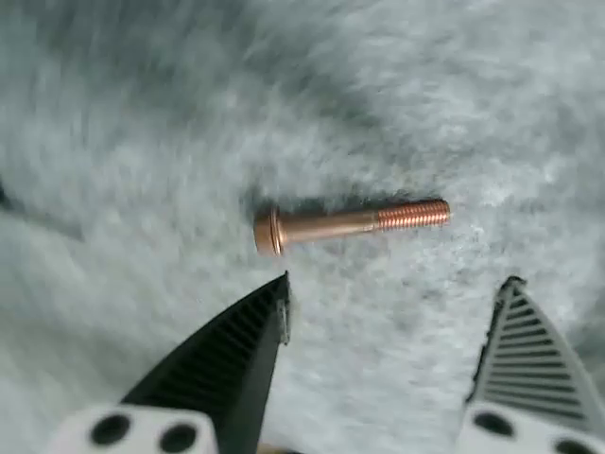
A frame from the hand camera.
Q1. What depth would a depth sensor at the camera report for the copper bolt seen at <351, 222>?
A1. 0.164 meters

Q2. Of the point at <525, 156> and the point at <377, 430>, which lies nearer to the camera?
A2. the point at <525, 156>

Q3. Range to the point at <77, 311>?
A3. 0.197 meters

